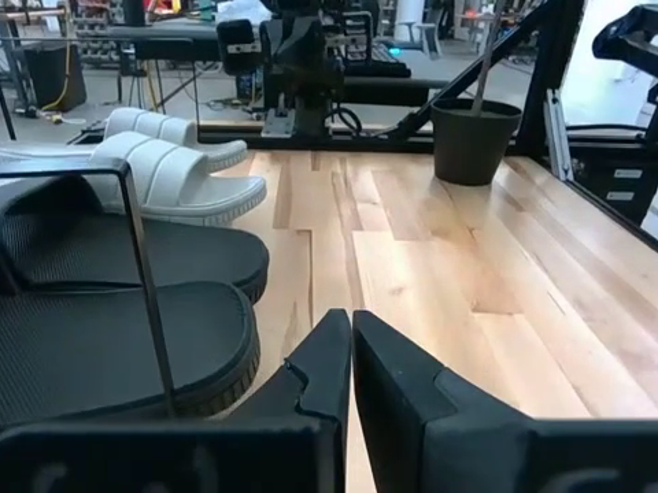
Question: Which of the potted plant @ (x=474, y=137) and pixel (x=114, y=362) is at the front, depth-wise?
Answer: Pixel (x=114, y=362).

Question: Which of pixel (x=399, y=375) and pixel (x=124, y=347) is at the front, depth-wise?
Answer: Pixel (x=399, y=375).

Question: Which of pixel (x=396, y=319) and pixel (x=177, y=414) is at the front, depth-wise?
Answer: Pixel (x=177, y=414).

Question: Which of pixel (x=481, y=355) and pixel (x=421, y=380) is at the front, depth-wise?
Answer: Pixel (x=421, y=380).

